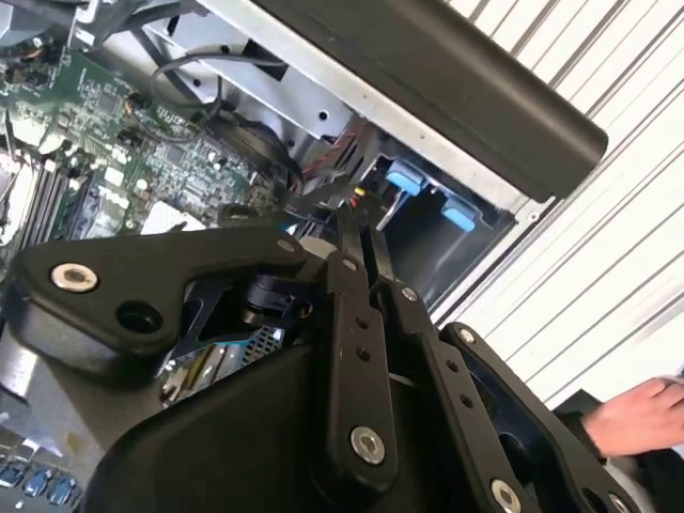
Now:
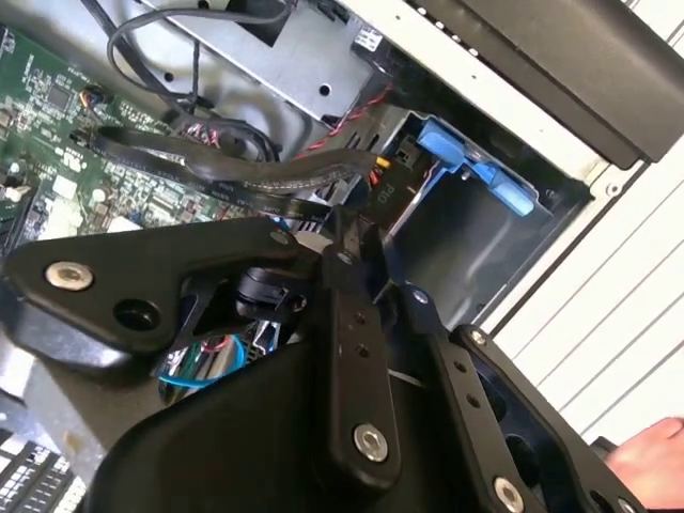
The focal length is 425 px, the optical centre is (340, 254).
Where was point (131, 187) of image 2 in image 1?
[168, 177]
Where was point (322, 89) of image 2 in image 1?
[321, 114]
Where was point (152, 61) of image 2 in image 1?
[184, 70]
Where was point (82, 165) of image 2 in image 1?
[128, 158]
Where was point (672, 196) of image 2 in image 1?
[646, 188]
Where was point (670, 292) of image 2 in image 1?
[641, 272]
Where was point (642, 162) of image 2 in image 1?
[554, 198]
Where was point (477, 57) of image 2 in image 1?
[425, 123]
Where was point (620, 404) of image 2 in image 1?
[593, 367]
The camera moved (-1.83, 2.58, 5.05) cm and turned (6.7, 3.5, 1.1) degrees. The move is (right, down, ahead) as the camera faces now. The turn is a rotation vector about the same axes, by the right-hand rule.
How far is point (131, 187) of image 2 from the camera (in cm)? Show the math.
Match in image 1: (168, 177)
Lens distortion: small
Corrected for the turn = (168, 177) rotated by (-6.7, -3.5, -1.1) degrees = (139, 230)
Shift in y = 230 - 187 = 43 px
Pixels from centre = 230 - 254 = -24 px
Depth = (focal length * move down - pixels from centre * move ahead) / shift = (425 * 2.58 - (-24) * 5.05) / 43 = (1096.5 - (-121.2)) / 43 = 1217.7 / 43 = 28.3 cm
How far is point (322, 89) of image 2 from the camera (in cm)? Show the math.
Match in image 1: (321, 114)
Lens distortion: small
Corrected for the turn = (321, 114) rotated by (-6.7, -3.5, -1.1) degrees = (294, 167)
Shift in y = 167 - 89 = 78 px
Pixels from centre = 167 - 254 = -87 px
Depth = (focal length * move down - pixels from centre * move ahead) / shift = (425 * 2.58 - (-87) * 5.05) / 78 = (1096.5 - (-439.35)) / 78 = 1535.85 / 78 = 19.7 cm
